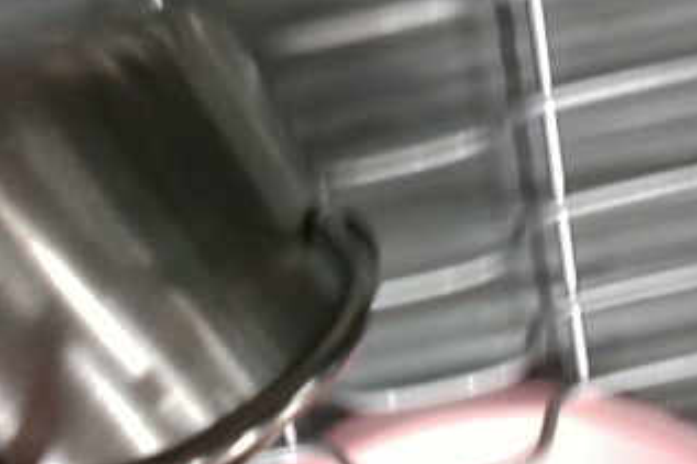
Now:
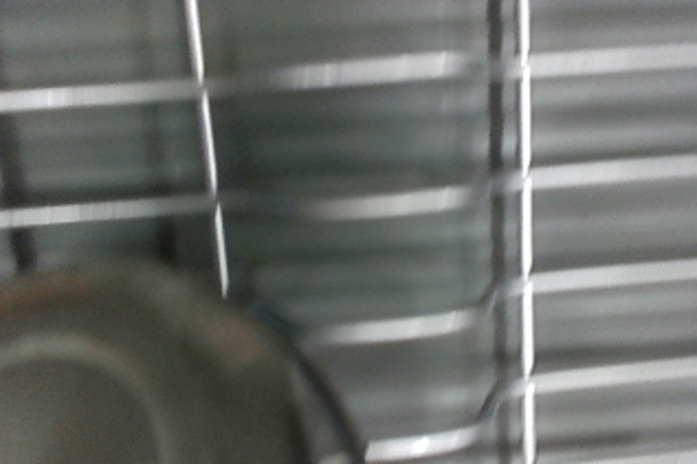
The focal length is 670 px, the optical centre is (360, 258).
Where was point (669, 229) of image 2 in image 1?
out of view
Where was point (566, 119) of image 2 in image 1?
out of view
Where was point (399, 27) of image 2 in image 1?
out of view
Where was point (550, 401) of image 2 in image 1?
[588, 224]
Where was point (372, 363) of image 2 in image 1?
[391, 212]
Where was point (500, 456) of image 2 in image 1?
[538, 288]
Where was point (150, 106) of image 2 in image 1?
out of view
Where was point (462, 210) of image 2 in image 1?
[468, 23]
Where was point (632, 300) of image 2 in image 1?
[670, 98]
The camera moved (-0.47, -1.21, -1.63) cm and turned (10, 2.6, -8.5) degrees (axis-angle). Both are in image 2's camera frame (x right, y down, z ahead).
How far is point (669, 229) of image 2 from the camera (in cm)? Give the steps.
Match in image 1: out of view, so can't triangulate
Depth ≈ 22.0 cm
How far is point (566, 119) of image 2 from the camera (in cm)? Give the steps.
Match in image 1: out of view, so can't triangulate
Depth ≈ 21.1 cm
